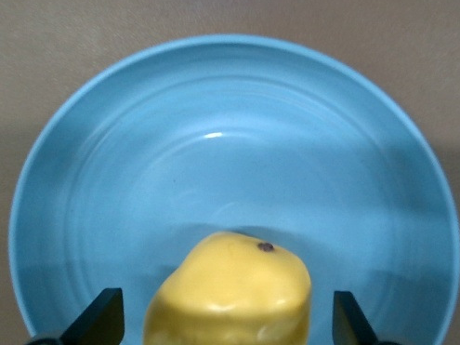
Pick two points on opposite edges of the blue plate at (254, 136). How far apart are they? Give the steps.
Physical span ≈ 19.3 cm
Edge pixels: (12, 212), (455, 212)
Span in the image = 455 - 12 = 443 px
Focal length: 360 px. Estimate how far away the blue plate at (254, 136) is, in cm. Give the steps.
Distance from the camera = focal length · physical span / span in the image = 360 · 19.3 / 443 = 15.7 cm
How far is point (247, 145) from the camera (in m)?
0.17
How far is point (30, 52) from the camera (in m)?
0.17
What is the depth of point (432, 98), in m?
0.17
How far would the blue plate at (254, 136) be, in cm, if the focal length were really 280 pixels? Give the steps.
Distance from the camera = focal length · physical span / span in the image = 280 · 19.3 / 443 = 12.2 cm
